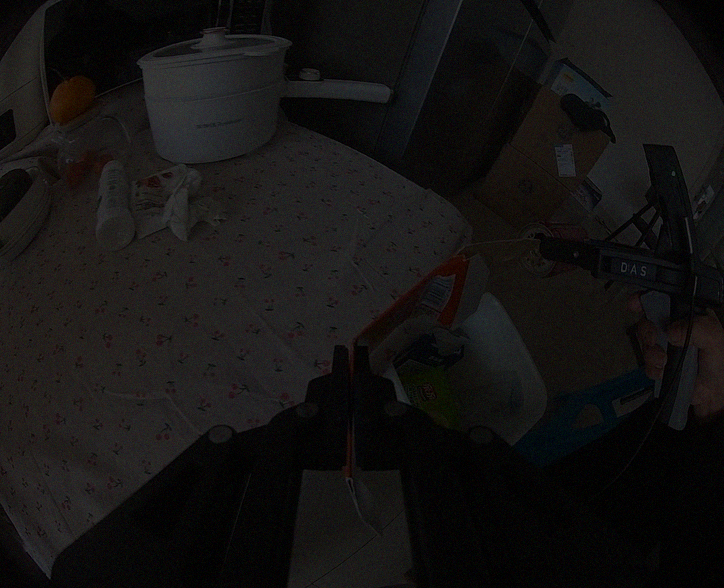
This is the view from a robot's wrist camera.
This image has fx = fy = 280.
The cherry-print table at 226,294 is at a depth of 25.0 centimeters.
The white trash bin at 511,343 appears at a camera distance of 36.9 centimeters.
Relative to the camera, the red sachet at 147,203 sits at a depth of 26.0 centimeters.
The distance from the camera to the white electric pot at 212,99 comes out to 25.7 centimeters.
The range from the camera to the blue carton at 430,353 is 43.7 centimeters.
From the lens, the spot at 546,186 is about 83.5 centimeters away.
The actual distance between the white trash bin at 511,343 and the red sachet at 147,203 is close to 53.7 centimeters.
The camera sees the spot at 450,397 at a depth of 39.9 centimeters.
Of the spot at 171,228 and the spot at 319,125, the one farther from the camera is the spot at 319,125.
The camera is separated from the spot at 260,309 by 25.0 centimeters.
